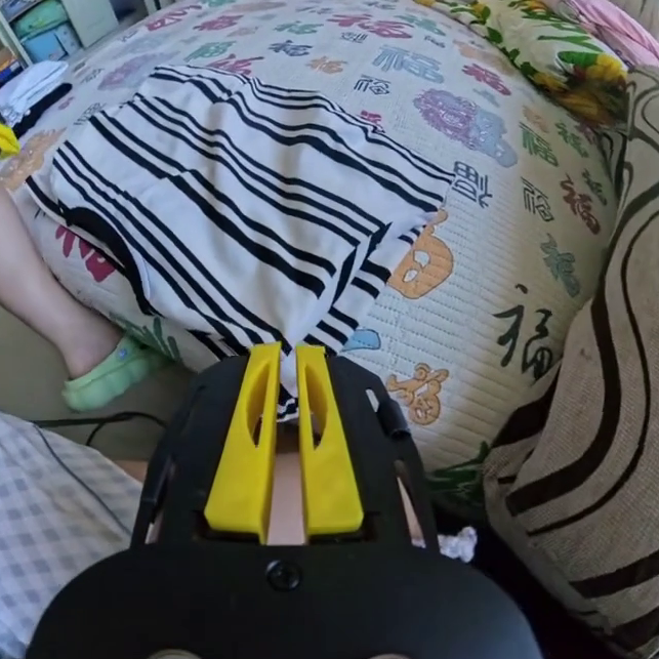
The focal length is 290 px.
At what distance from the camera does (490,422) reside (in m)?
0.291

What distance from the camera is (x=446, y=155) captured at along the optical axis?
0.386m

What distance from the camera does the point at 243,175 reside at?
0.331m

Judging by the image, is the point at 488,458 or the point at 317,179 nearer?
the point at 488,458

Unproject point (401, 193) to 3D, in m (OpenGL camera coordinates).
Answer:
(0.096, 0.176, -0.350)

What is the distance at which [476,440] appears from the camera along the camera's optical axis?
290 millimetres

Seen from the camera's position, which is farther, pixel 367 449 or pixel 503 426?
pixel 503 426

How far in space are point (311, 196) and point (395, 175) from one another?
0.404 ft

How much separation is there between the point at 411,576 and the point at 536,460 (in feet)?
0.876

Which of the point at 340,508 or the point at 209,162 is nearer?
the point at 340,508

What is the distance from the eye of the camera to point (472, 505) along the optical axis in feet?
1.043

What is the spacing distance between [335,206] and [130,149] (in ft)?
1.107

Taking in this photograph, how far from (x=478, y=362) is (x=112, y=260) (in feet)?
1.524

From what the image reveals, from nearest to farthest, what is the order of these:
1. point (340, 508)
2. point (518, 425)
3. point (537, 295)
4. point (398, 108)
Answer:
1. point (340, 508)
2. point (518, 425)
3. point (537, 295)
4. point (398, 108)

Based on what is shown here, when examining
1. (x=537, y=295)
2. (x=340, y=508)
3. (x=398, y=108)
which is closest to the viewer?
(x=340, y=508)

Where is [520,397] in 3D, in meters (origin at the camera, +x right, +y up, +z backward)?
(0.230, -0.074, -0.299)

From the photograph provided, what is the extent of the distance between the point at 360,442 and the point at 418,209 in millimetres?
343

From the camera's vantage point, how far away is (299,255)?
30.1 cm

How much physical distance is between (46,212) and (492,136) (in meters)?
0.782

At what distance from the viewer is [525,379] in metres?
0.305

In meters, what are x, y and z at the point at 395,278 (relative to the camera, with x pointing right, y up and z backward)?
(0.073, 0.057, -0.316)

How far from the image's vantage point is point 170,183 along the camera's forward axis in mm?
314

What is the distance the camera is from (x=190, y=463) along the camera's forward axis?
64mm
